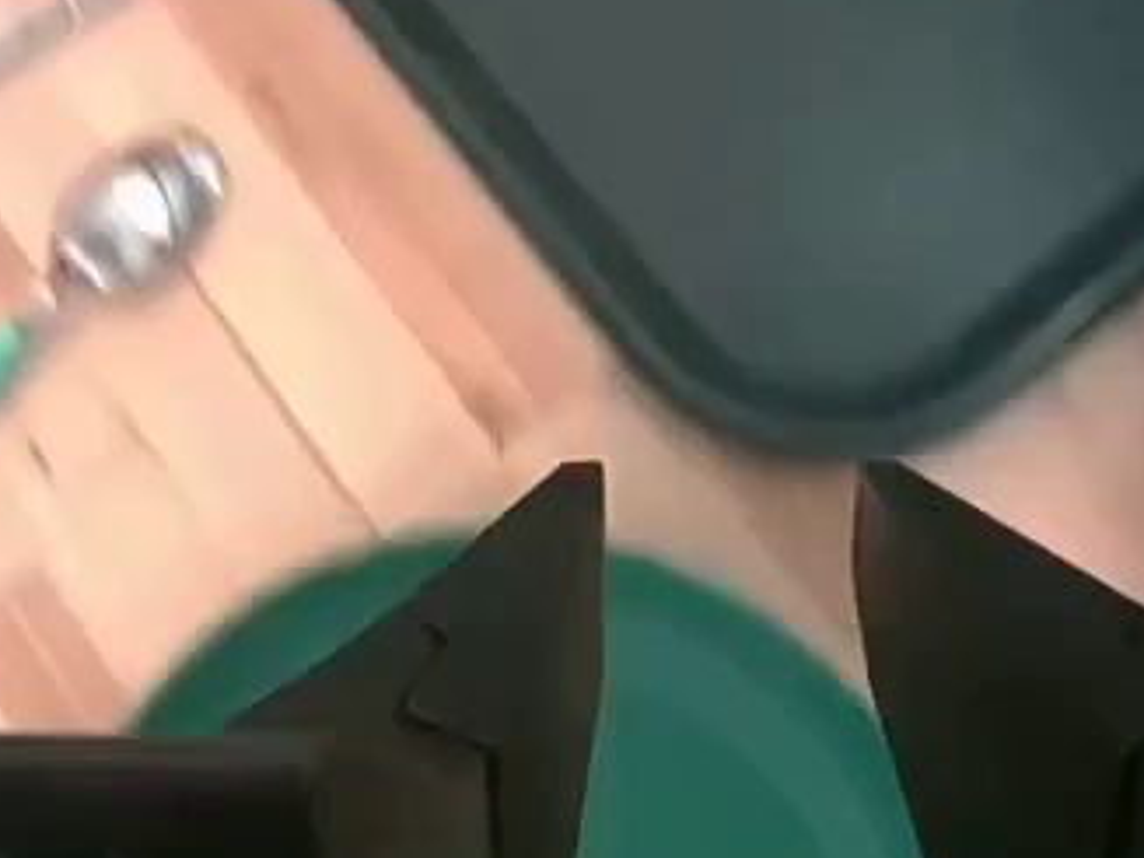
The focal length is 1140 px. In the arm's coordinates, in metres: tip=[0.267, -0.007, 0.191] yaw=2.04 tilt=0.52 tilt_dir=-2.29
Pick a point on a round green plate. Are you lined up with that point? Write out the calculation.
Round green plate: pixel (743, 807)
Going straight down, the gripper lands at: (816, 466)
Gap right in the image ≈ -0.021 m
Gap up in the image ≈ -0.089 m
Image right, in the arm's axes = (cos(yaw), sin(yaw)) = (cos(2.04), sin(2.04)) = (-0.452, 0.892)
Image up, in the arm's axes = (-sin(yaw), cos(yaw)) = (-0.892, -0.452)
Move = gap right * image right + gap up * image up = -0.021 * (-0.452, 0.892) + (-0.089) * (-0.892, -0.452) = (0.089, 0.021) m
Goal = tip + move = (0.267, -0.007) + (0.089, 0.021) = (0.356, 0.014) m
Length of the move = sqrt(0.089^2 + 0.021^2) = 0.091 m
Lined up (within 0.02 m)? 0.091 >= 0.02, so no
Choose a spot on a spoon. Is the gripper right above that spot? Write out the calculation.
Spoon: pixel (145, 197)
Going straight down, the gripper lands at: (816, 466)
Gap right in the image ≈ -0.204 m
Gap up in the image ≈ 0.082 m
Image right, in the arm's axes = (cos(yaw), sin(yaw)) = (cos(2.04), sin(2.04)) = (-0.452, 0.892)
Image up, in the arm's axes = (-sin(yaw), cos(yaw)) = (-0.892, -0.452)
Move = gap right * image right + gap up * image up = -0.204 * (-0.452, 0.892) + 0.082 * (-0.892, -0.452) = (0.019, -0.219) m
Goal = tip + move = (0.267, -0.007) + (0.019, -0.219) = (0.286, -0.226) m
Length of the move = sqrt(0.019^2 + (-0.219)^2) = 0.220 m
Lined up (within 0.02 m)? 0.220 >= 0.02, so no
